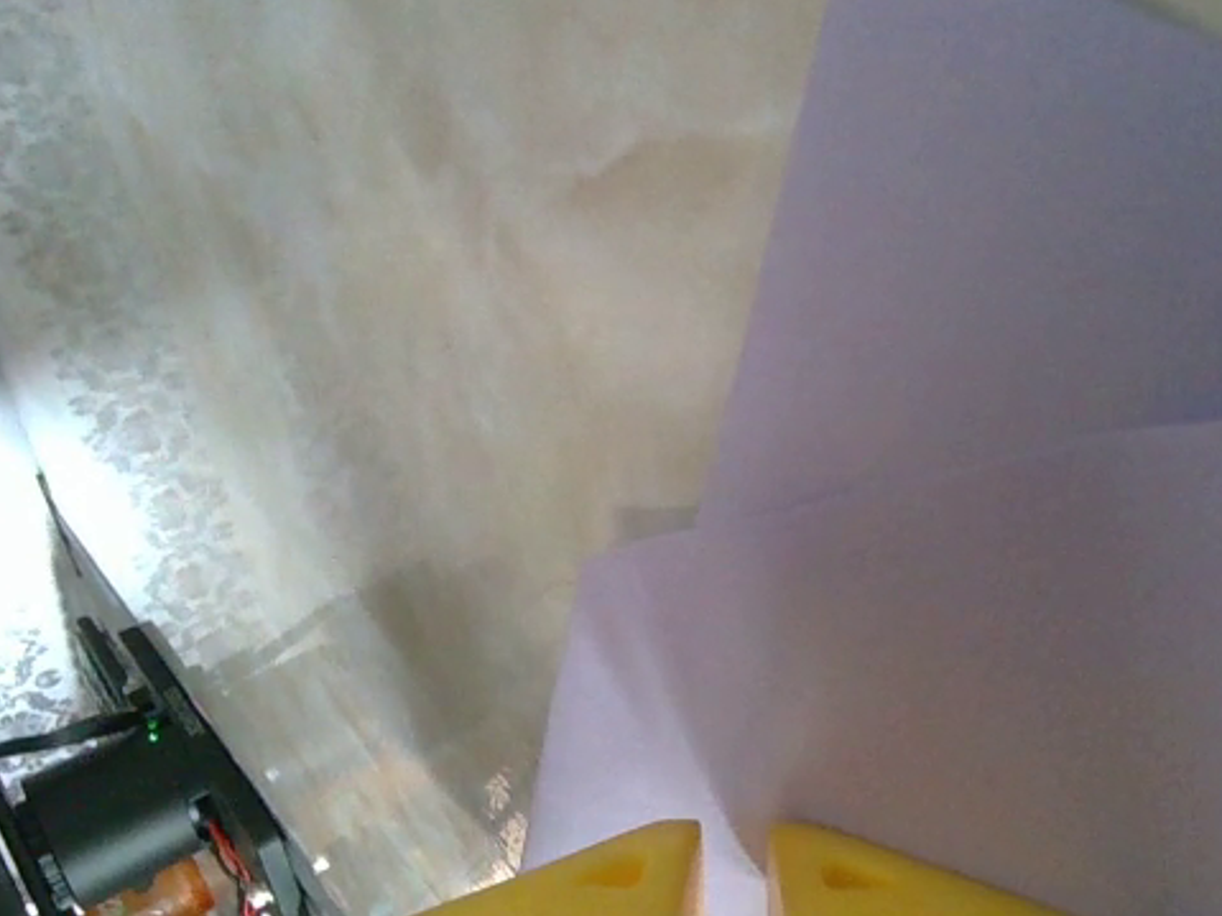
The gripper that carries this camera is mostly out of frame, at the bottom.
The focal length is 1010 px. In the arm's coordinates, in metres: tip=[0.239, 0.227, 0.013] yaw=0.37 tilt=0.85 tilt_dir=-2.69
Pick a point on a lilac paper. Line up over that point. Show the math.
Lilac paper: at (1149, 509)
Where the gripper would land: (774, 852)
Gap right in the image ~ 0.027 m
Gap up in the image ~ 0.048 m
Image right, in the arm's axes = (cos(yaw), sin(yaw)) = (cos(0.37), sin(0.37)) = (0.932, 0.362)
Image up, in the arm's axes = (-sin(yaw), cos(yaw)) = (-0.362, 0.932)
Move = gap right * image right + gap up * image up = 0.027 * (0.932, 0.362) + 0.048 * (-0.362, 0.932) = (0.008, 0.055) m
New position = tip + move = (0.239, 0.227) + (0.008, 0.055) = (0.247, 0.282) m
Distance to move = sqrt(0.008**2 + 0.055**2) = 0.056 m
Lined up to begin with (within 0.02 m)? 0.056 >= 0.02, so no
